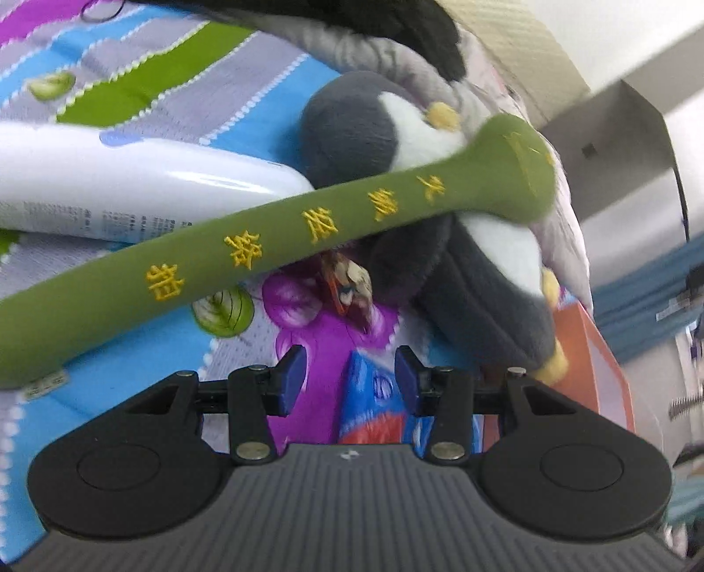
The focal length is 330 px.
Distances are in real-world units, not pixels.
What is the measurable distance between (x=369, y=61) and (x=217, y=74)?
0.19m

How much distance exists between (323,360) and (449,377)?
12.3 cm

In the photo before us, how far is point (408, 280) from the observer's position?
0.24 meters

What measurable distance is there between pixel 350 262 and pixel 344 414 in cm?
9.5

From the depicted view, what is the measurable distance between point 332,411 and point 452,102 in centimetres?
40.2

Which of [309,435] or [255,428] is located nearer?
[255,428]

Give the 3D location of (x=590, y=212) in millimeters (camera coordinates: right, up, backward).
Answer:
(1397, 377, -1530)

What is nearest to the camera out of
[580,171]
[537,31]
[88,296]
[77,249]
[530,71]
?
[88,296]

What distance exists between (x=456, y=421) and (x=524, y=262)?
208 millimetres

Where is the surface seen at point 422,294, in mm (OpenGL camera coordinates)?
(55, -13, -252)

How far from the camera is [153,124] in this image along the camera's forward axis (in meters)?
0.19

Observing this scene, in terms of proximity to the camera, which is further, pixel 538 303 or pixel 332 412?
pixel 538 303

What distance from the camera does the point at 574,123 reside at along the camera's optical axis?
1.49 meters

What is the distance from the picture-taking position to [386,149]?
204 mm

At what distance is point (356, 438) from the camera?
0.580 feet

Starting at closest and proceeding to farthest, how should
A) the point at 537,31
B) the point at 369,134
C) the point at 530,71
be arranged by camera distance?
the point at 369,134, the point at 537,31, the point at 530,71

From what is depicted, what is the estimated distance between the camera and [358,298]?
0.699 ft

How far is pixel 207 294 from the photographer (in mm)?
134

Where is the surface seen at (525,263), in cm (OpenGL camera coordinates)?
(14.0, 1.1, -23.9)

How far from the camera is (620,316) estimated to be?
1.73 meters

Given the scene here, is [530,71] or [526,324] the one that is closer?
[526,324]

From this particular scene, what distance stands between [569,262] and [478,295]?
551 millimetres

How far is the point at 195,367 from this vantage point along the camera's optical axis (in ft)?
0.51
